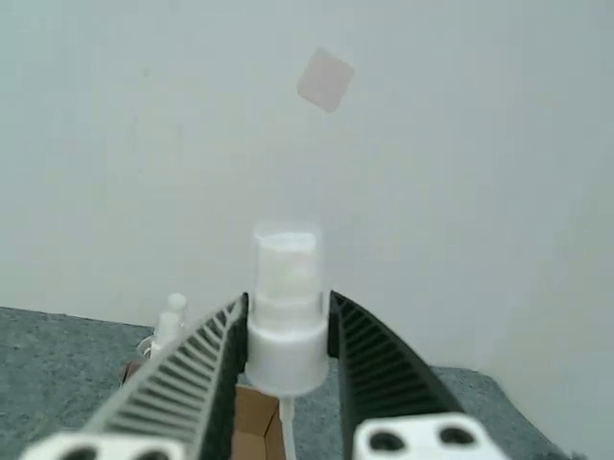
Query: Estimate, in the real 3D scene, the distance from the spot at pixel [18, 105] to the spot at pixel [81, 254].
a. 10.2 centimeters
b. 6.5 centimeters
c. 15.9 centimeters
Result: c. 15.9 centimeters
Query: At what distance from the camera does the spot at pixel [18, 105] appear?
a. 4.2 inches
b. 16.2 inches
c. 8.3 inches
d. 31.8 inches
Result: b. 16.2 inches
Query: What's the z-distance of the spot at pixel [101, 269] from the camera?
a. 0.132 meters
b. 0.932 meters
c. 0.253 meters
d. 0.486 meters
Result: d. 0.486 meters
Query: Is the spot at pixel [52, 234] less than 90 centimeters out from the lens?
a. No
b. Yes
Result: b. Yes
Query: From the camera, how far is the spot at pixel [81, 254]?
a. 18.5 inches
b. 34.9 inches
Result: a. 18.5 inches
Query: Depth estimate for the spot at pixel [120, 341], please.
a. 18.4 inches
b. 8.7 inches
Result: a. 18.4 inches
